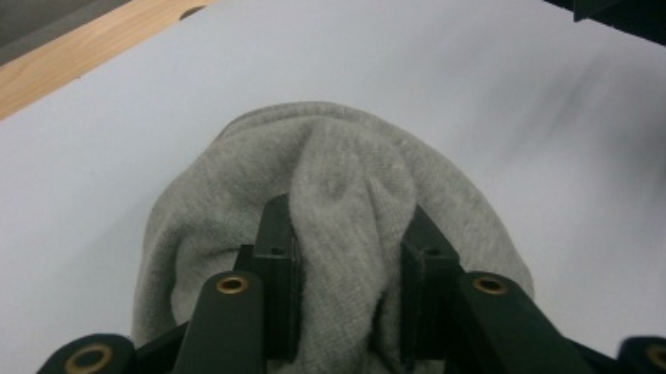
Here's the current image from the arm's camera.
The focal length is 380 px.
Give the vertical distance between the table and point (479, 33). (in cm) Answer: 0.0 centimetres
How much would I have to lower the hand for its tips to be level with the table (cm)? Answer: 13.0 centimetres
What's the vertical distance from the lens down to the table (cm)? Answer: 23.0 centimetres
